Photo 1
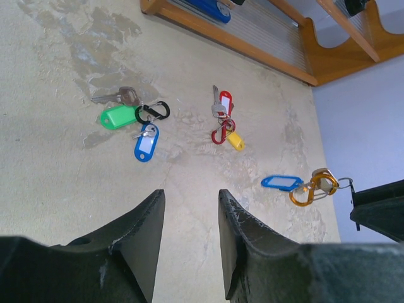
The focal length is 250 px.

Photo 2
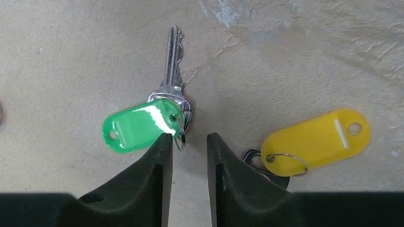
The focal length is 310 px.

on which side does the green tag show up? Left.
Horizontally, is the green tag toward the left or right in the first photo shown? Left.
